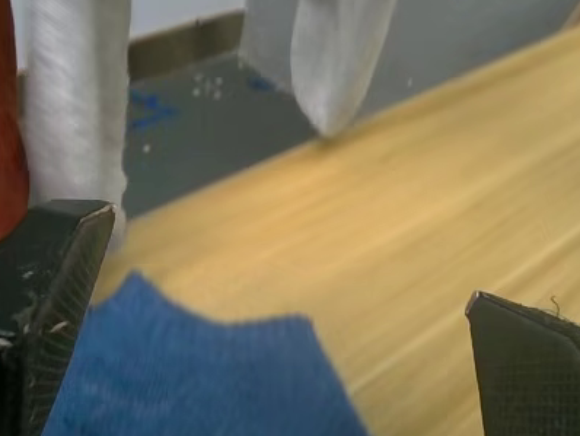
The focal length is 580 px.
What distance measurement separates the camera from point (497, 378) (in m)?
0.096

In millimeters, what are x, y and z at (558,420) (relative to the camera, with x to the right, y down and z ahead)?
(37, 28, 79)

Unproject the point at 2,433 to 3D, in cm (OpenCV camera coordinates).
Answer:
(-3.4, 2.5, 6.3)

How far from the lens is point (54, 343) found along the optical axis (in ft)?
0.229

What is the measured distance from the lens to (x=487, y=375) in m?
0.099

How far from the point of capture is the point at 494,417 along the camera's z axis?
95mm

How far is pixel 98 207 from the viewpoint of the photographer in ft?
0.296

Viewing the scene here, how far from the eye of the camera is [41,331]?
0.064 m

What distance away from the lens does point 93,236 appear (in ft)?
0.275

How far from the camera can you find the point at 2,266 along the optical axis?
0.226 ft

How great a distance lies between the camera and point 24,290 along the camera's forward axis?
66mm
